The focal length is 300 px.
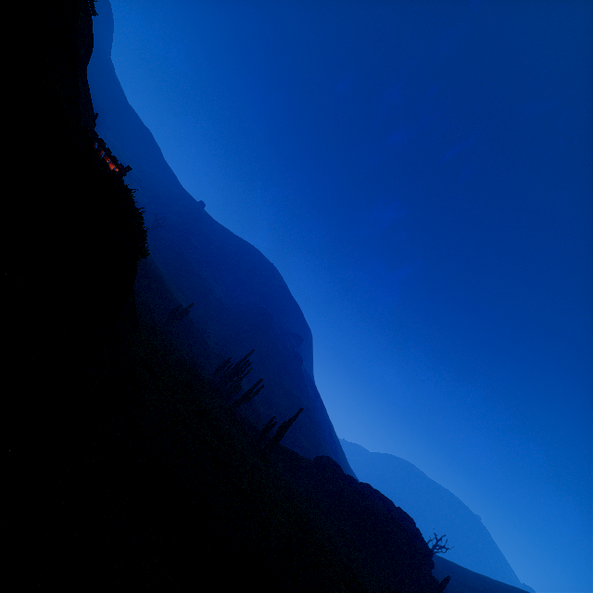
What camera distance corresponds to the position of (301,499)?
18016 mm

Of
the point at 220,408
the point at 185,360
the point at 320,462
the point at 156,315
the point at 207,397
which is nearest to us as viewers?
the point at 207,397

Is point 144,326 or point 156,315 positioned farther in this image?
point 156,315

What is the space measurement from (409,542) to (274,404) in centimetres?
3798

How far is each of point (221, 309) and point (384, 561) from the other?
194 ft

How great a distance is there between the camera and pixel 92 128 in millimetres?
15188

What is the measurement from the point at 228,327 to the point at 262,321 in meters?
12.8

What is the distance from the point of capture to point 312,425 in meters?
64.1

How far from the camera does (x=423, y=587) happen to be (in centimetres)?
2380

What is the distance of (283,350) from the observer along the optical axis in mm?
79250

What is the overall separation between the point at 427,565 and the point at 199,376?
24977 millimetres

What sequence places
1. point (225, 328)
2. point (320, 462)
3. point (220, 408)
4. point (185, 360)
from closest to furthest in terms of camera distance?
point (220, 408)
point (185, 360)
point (320, 462)
point (225, 328)

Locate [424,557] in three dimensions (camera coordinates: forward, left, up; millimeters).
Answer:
(24016, -10394, -21126)

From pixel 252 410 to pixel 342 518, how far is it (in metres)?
21.8

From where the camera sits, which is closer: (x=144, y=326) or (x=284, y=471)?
(x=144, y=326)

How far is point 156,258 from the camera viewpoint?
213 ft

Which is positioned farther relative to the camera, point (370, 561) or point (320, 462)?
point (320, 462)

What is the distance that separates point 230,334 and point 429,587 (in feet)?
174

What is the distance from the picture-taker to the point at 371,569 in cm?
2034

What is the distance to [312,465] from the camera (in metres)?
30.2

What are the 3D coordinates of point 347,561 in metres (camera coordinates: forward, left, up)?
(14.34, -2.49, -12.80)

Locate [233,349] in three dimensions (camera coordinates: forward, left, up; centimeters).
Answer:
(6316, 1332, -1135)

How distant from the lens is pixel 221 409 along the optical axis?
20.9 meters
